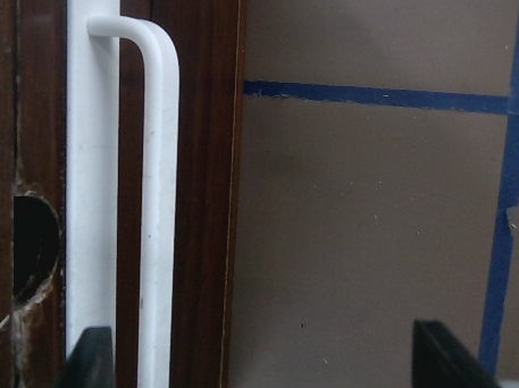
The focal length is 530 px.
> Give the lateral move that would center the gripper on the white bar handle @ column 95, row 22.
It comes to 0.06 meters to the left.
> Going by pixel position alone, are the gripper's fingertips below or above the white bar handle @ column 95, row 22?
The gripper's fingertips appear below the white bar handle @ column 95, row 22 in the picture.
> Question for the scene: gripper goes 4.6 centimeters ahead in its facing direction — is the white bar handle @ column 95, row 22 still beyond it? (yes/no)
no
